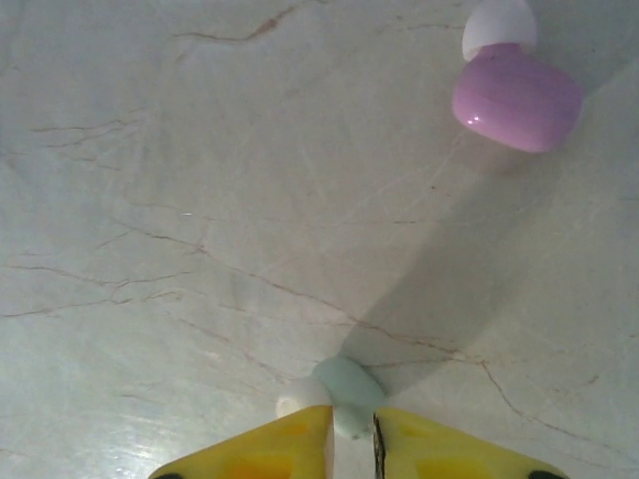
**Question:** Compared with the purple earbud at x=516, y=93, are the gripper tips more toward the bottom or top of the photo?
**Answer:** Bottom

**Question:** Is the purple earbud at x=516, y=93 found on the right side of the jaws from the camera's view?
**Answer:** Yes

